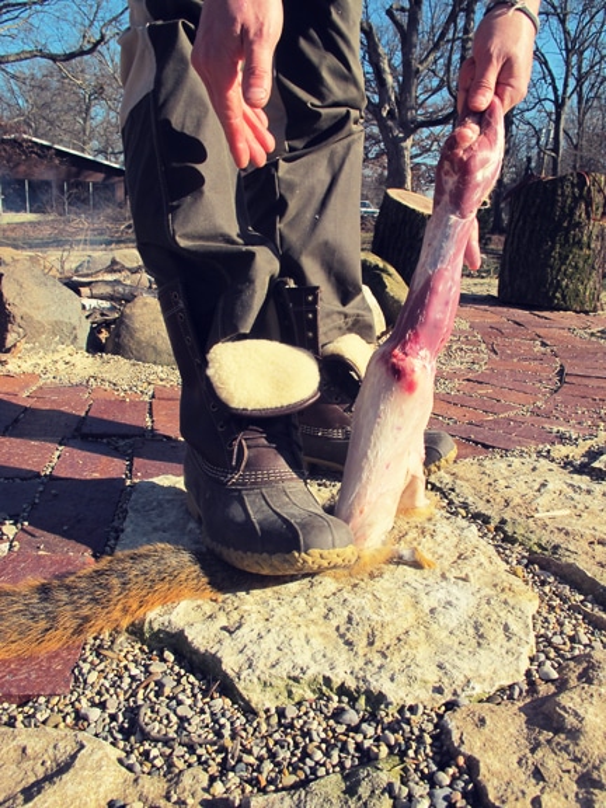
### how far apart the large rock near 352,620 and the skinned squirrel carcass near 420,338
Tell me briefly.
Around 0.272m, point to point.

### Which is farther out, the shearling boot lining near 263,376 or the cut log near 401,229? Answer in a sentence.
It's the cut log.

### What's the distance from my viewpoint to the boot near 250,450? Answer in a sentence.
I'd say 1.104m.

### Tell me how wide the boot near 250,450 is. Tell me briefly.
About 0.113m, judging by the image.

